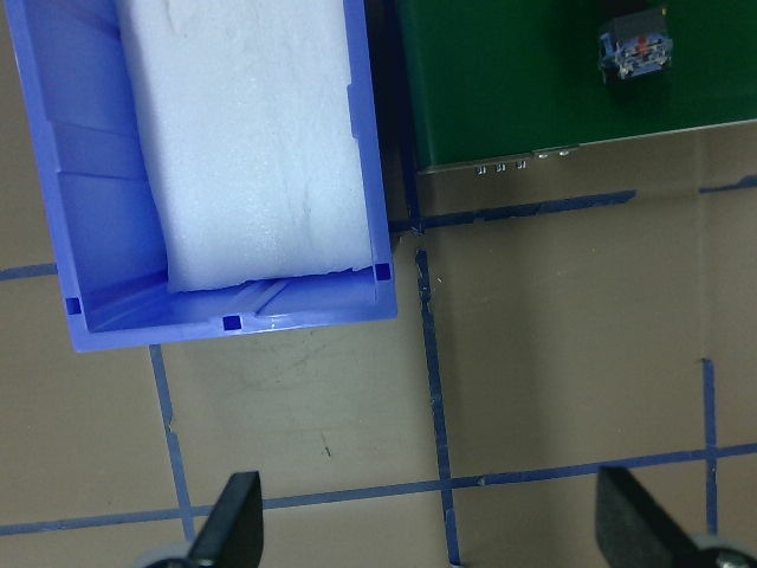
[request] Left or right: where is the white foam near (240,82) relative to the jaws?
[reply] Left
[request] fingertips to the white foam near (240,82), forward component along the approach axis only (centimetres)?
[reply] 25.6 centimetres
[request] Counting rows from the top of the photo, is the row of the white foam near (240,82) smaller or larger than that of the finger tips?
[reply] Smaller
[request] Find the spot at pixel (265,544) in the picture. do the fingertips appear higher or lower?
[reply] Higher
